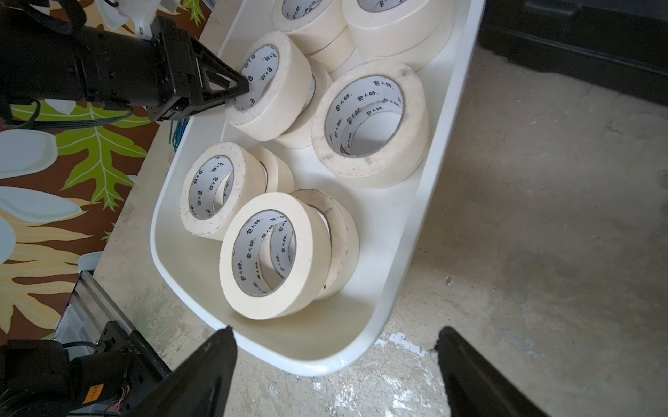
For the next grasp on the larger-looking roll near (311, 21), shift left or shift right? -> Going by the photo, left.
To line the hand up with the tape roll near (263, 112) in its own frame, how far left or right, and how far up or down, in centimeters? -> You'd move 8.1 cm to the left and 6.0 cm up.
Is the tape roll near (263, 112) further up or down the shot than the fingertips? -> In the shot, the tape roll near (263, 112) appears further up.
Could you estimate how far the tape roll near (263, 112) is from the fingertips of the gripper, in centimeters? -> Roughly 24.2 cm.
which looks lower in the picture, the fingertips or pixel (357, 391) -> Pixel (357, 391) is lower in the picture.
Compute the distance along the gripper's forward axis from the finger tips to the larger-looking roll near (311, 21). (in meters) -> Roughly 0.297 m.
